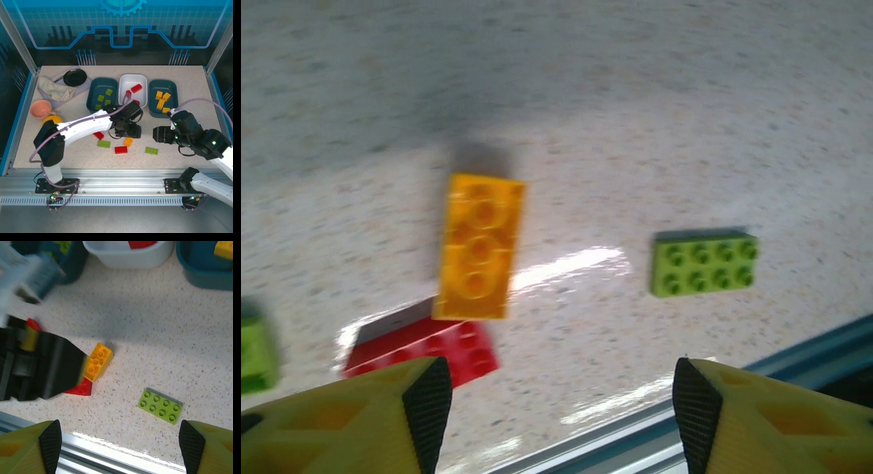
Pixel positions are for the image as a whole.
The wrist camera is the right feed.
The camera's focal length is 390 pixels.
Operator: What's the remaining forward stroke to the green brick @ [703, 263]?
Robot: Close to 4 inches.
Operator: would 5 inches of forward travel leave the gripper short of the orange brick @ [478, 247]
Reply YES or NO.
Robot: NO.
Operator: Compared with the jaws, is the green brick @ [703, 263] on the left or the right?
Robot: Right, I think.
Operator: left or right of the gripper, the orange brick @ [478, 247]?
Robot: I'm going with left.
